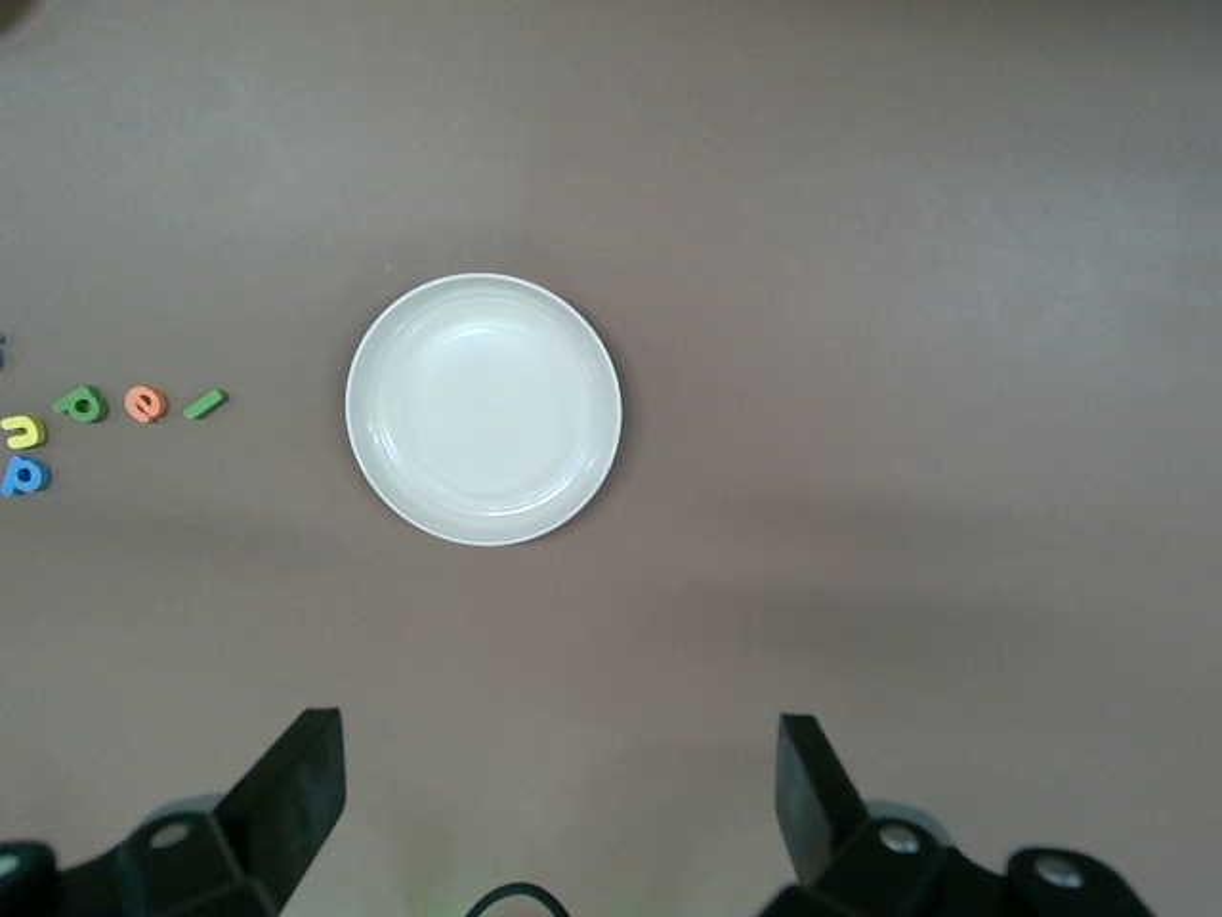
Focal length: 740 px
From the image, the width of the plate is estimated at 200 mm.
